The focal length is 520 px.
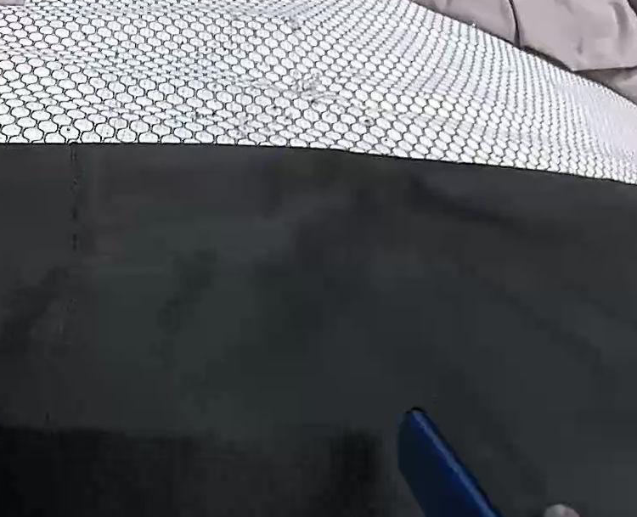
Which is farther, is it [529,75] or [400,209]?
[529,75]

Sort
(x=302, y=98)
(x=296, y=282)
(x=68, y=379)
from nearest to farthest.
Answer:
(x=68, y=379) → (x=296, y=282) → (x=302, y=98)

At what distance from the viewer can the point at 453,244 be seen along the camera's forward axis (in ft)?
0.789

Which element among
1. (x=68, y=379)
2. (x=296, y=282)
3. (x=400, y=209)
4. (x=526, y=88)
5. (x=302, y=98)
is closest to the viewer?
(x=68, y=379)

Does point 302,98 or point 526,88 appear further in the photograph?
point 526,88

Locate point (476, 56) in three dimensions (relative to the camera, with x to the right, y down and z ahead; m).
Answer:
(0.148, -0.173, 0.429)

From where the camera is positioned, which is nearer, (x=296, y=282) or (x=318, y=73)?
(x=296, y=282)

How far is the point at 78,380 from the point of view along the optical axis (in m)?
0.144

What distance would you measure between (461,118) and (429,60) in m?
0.071

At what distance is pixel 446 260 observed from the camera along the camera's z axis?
0.233 metres

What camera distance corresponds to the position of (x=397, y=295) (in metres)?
0.210

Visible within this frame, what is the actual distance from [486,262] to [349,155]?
3.33 inches

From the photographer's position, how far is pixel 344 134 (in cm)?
29.3

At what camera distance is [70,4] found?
0.990ft

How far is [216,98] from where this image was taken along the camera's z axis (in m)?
0.277

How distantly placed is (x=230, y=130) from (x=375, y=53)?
159mm

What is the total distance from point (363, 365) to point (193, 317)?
6.2 centimetres

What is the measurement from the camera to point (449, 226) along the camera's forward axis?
24.8 centimetres

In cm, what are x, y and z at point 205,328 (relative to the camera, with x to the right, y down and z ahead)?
(-3.7, 2.3, 17.1)

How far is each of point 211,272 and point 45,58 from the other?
17.9 centimetres

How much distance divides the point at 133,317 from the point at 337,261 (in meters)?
0.084

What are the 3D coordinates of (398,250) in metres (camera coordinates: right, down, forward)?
(0.035, -0.004, 0.226)

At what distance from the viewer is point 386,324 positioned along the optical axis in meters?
0.198
